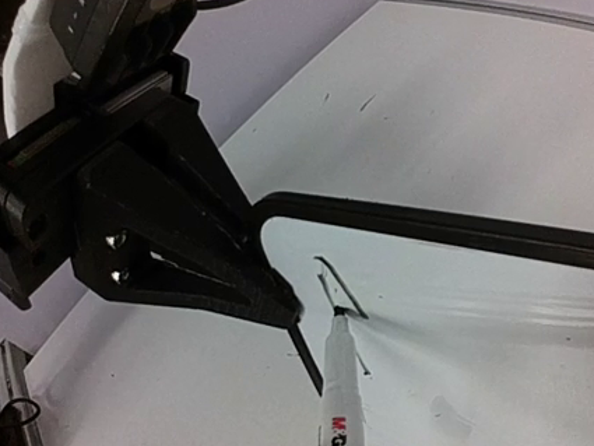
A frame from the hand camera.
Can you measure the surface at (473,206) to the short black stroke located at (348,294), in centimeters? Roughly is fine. 26
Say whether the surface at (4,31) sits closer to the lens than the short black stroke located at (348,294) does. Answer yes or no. No.
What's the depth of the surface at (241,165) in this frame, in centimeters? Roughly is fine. 55
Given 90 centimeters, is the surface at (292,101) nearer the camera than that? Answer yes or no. Yes.
